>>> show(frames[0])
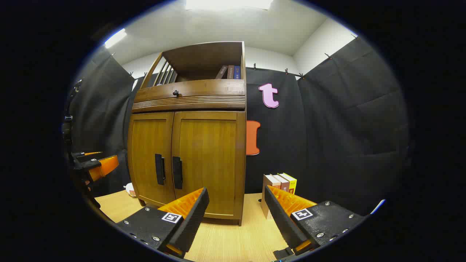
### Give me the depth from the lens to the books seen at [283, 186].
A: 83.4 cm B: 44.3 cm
B: 44.3 cm

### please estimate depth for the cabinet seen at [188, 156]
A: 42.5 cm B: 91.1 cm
A: 42.5 cm

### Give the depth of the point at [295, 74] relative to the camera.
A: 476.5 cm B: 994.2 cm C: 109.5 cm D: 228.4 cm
C: 109.5 cm

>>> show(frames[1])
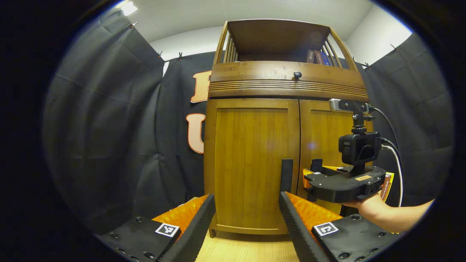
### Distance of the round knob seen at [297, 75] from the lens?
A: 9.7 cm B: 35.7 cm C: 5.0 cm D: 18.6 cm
B: 35.7 cm

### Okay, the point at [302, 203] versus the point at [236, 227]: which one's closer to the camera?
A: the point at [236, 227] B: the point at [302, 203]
B: the point at [302, 203]

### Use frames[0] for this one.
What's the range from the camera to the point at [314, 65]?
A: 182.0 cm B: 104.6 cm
B: 104.6 cm

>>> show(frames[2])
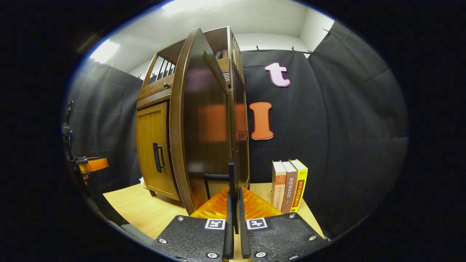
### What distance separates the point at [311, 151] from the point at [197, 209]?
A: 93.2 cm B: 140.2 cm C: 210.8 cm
A: 93.2 cm

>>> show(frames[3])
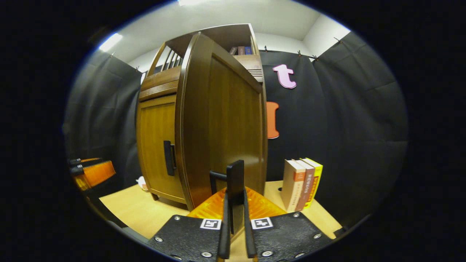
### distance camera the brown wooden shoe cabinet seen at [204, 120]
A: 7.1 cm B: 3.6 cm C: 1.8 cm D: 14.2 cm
D: 14.2 cm

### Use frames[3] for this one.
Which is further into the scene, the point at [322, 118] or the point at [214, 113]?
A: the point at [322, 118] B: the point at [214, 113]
A: the point at [322, 118]

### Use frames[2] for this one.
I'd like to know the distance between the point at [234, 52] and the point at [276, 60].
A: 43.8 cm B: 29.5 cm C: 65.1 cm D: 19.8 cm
C: 65.1 cm

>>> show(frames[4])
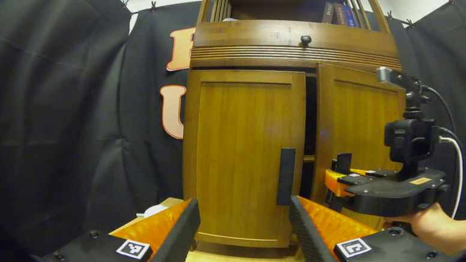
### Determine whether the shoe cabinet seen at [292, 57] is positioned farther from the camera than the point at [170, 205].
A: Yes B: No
B: No

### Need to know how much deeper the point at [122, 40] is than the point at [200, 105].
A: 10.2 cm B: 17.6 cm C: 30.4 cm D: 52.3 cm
D: 52.3 cm

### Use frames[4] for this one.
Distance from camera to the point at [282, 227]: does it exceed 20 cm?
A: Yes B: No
A: Yes

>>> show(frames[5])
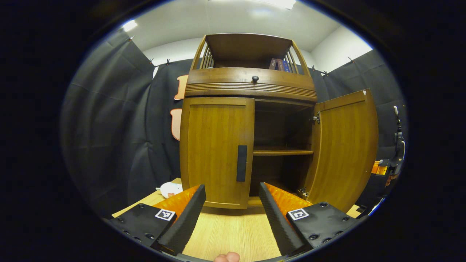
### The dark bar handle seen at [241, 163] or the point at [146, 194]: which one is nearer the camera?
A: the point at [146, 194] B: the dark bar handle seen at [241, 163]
B: the dark bar handle seen at [241, 163]

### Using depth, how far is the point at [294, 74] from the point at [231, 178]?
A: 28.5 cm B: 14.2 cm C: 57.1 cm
C: 57.1 cm

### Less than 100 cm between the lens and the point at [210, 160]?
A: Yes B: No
A: Yes

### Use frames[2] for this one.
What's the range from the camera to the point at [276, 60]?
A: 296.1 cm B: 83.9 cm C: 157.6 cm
B: 83.9 cm

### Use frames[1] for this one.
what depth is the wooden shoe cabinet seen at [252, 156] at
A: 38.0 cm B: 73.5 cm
A: 38.0 cm

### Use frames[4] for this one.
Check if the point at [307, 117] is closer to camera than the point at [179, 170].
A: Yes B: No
A: Yes

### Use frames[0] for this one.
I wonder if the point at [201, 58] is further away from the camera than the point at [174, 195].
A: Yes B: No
A: Yes

